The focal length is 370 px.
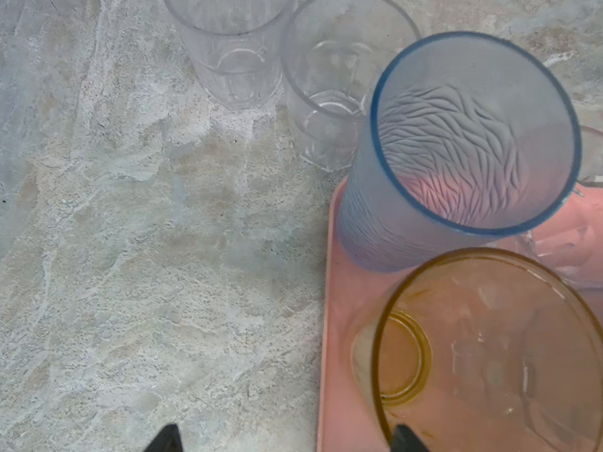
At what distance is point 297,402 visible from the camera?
25.0 centimetres

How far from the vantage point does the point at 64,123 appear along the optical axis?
0.29m

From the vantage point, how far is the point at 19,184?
0.894 ft

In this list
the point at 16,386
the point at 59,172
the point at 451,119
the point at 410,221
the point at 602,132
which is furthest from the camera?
the point at 602,132

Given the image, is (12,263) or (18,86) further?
(18,86)

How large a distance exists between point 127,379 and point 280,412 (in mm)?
105

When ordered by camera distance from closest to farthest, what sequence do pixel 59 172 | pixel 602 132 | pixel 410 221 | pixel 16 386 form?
1. pixel 410 221
2. pixel 16 386
3. pixel 59 172
4. pixel 602 132

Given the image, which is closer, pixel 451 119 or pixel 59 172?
pixel 451 119

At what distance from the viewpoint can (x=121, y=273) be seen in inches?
10.32

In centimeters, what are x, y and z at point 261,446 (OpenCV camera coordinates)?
(-2.7, 13.5, 24.2)

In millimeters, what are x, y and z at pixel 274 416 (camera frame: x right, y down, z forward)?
(-19, 119, 247)

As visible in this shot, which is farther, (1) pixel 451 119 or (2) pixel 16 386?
(2) pixel 16 386

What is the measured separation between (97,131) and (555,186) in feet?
0.99

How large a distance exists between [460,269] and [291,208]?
0.16m

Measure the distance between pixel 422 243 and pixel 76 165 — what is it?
26.1 centimetres

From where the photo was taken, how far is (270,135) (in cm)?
29.7

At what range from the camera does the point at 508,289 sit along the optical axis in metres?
0.14

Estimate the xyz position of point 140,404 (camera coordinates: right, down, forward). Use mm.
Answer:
(-108, 112, 242)

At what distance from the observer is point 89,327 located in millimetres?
252

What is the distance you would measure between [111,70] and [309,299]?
9.38 inches

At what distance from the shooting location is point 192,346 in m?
0.25

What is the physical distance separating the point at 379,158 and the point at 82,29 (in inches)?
11.97

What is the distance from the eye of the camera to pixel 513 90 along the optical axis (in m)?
0.17
